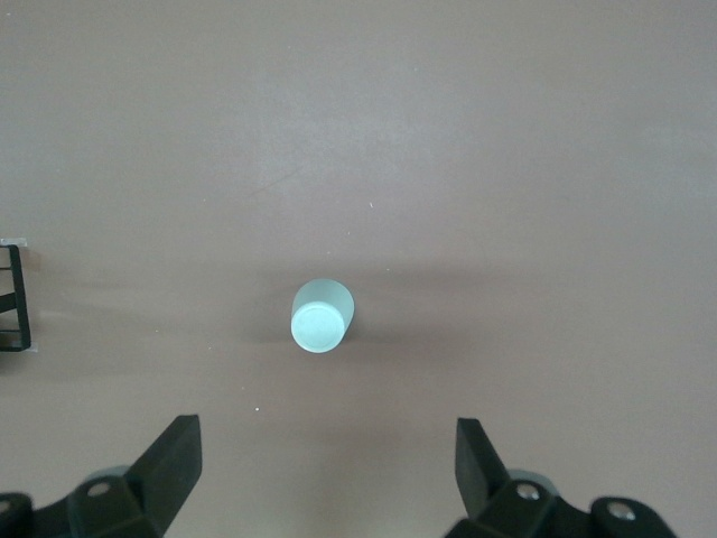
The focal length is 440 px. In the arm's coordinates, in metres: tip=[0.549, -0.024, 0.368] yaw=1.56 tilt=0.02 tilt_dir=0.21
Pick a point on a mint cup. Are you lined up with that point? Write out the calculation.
Mint cup: pixel (322, 313)
Going straight down, the gripper lands at: (347, 277)
Offset right in the image ≈ -0.025 m
Offset up in the image ≈ -0.023 m
Image right, in the arm's axes = (cos(yaw), sin(yaw)) = (cos(1.56), sin(1.56)) = (0.011, 1.000)
Image up, in the arm's axes = (-sin(yaw), cos(yaw)) = (-1.000, 0.011)
Move = offset right * image right + offset up * image up = -0.025 * (0.011, 1.000) + (-0.023) * (-1.000, 0.011) = (0.023, -0.025) m
New position = tip + move = (0.549, -0.024) + (0.023, -0.025) = (0.572, -0.049) m
Length of the move = sqrt(0.023^2 + (-0.025)^2) = 0.034 m
Lined up (within 0.02 m)? 0.034 >= 0.02, so no
